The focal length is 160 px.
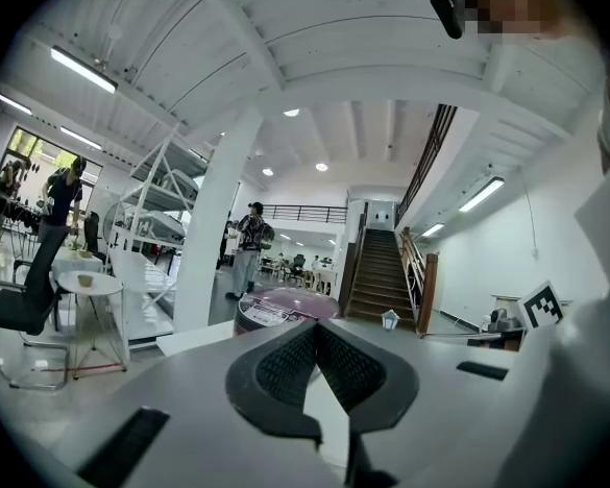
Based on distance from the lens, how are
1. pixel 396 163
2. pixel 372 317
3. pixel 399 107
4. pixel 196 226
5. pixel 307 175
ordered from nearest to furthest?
pixel 196 226 < pixel 372 317 < pixel 399 107 < pixel 396 163 < pixel 307 175

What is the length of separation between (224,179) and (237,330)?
1.43 meters

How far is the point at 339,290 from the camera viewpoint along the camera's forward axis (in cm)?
259.0

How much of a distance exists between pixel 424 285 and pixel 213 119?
410.7cm

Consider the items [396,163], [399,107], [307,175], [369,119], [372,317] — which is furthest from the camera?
[307,175]

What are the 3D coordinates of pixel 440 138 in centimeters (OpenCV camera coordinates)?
(238.4, -188.6, 190.6)

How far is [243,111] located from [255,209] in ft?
5.22

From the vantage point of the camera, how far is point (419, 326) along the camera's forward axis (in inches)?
79.77

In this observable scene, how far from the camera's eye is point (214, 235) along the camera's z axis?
133.7 cm

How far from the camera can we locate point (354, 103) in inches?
163.04

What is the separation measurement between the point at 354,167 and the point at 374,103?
3.21 metres

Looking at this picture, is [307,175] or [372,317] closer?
[372,317]

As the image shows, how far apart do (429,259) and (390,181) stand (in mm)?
5397

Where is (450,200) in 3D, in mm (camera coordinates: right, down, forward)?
(3084, -914, 2514)

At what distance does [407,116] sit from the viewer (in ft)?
12.90

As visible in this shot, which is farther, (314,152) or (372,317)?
(314,152)

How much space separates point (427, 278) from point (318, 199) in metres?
6.18

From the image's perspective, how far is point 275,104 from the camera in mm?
1377

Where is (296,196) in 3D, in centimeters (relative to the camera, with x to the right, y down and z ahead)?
(-44.4, -245.7, 794.1)

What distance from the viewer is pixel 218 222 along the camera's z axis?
1.36 m

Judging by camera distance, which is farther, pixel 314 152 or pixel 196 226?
pixel 314 152

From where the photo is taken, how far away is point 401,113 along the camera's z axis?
12.829 ft

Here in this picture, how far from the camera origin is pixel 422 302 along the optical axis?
6.883 feet
